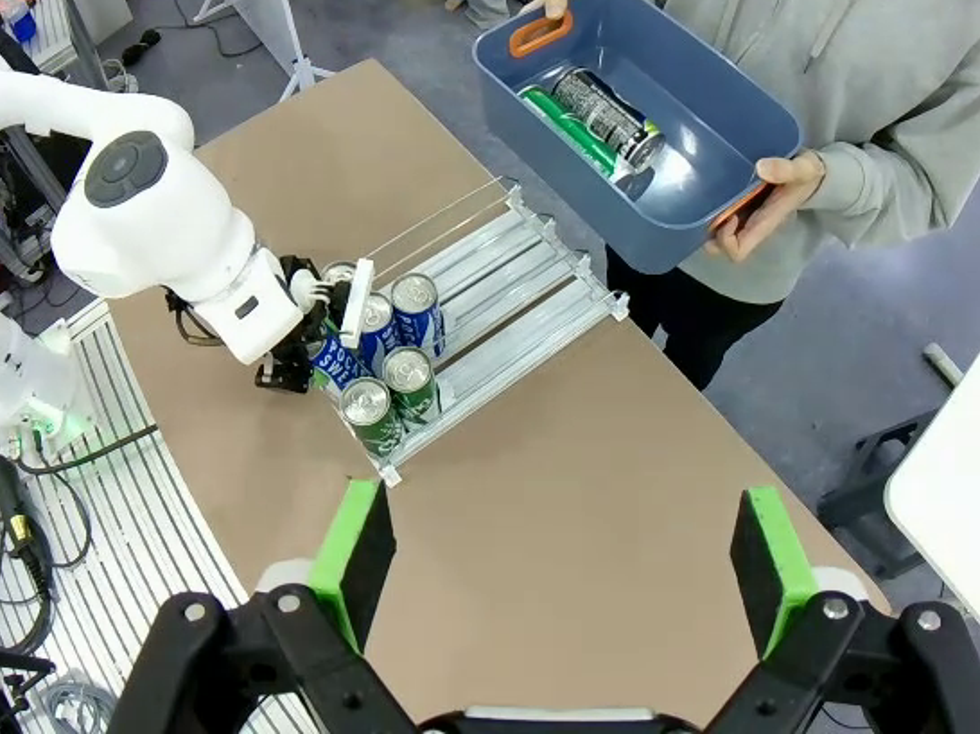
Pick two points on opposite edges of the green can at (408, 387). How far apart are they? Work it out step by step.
True size ≈ 4.6 cm
Edges: (392, 393), (435, 378)
Apparent size = √((435 - 392)² + (393 - 378)²) = 46 px
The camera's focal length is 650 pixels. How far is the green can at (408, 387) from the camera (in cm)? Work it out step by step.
Depth = focal length × true size / apparent size = 650 × 4.6 / 46 = 65.0 cm
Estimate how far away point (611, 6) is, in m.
0.651
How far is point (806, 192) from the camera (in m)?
0.544
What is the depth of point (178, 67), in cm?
228.2
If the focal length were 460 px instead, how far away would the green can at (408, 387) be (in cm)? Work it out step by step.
Depth = focal length × true size / apparent size = 460 × 4.6 / 46 = 46.0 cm
